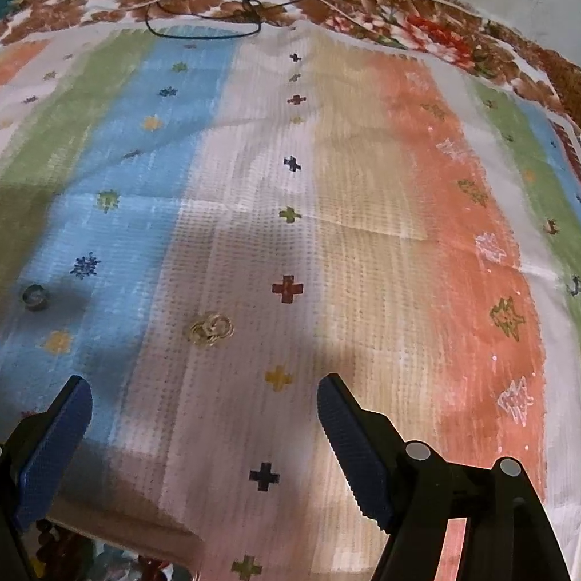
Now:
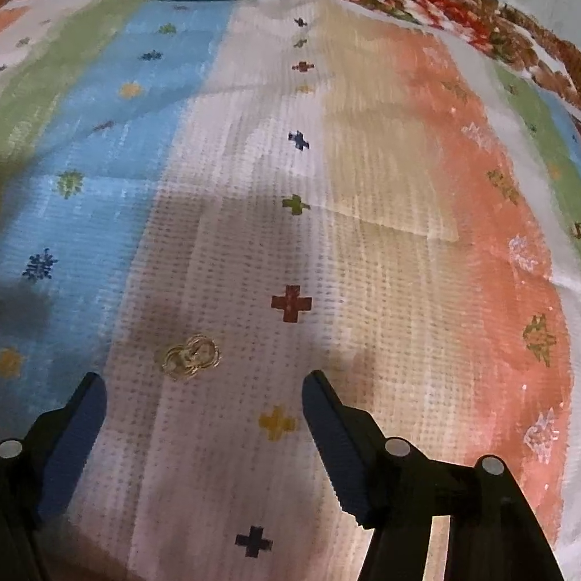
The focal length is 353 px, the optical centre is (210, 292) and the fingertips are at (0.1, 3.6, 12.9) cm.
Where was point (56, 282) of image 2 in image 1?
[101, 278]
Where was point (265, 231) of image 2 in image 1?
[266, 235]
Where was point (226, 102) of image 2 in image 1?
[233, 134]
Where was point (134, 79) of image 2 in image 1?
[154, 113]
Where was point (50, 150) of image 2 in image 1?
[87, 173]
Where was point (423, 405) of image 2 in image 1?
[399, 368]
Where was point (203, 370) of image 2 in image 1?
[221, 339]
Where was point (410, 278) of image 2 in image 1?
[384, 268]
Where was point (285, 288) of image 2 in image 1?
[282, 277]
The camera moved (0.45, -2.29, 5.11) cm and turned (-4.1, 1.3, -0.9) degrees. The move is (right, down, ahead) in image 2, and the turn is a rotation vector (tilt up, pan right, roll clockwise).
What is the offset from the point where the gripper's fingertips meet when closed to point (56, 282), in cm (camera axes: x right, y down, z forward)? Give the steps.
Match in image 1: (101, 278)
Lens distortion: too large to triangulate
Depth ≈ 18.1 cm
Right of the camera ≈ -8.4 cm
Down from the camera ≈ -0.6 cm
From the fingertips = (right, down, depth) − fingertips = (-8.4, -0.6, 18.1) − (0.1, 3.6, 12.9) = (-8.5, -4.2, 5.2) cm
If I closed now, would that point be between the fingertips? no
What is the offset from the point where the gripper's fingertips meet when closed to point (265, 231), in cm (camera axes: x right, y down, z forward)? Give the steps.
Match in image 1: (266, 235)
Lens distortion: small
Without the rotation = (266, 235) rotated by (4.1, -1.3, 0.9) degrees = (260, 210)
Parallax in y = 210 − 231 = -21 px
Pixels from centre = 210 − 292 = -82 px
Depth = (focal length × move down − pixels from centre × move ahead) / parallax = (353 × (-2.29) − (-82) × 5.11) / (-21) = (-808.37 − (-419.02)) / (-21) = -389.35 / (-21) = 18.5 cm
Right of the camera = (x − centre x) × depth / focal length = (265 − 210) × 18.5 / 353 = 2.9 cm
Down from the camera = (y − centre y) × depth / focal length = (231 − 292) × 18.5 / 353 = -3.2 cm
From the fingertips = (right, down, depth) − fingertips = (2.9, -3.2, 18.5) − (0.1, 3.6, 12.9) = (2.8, -6.8, 5.6) cm
If I closed now, would that point be between the fingertips? no
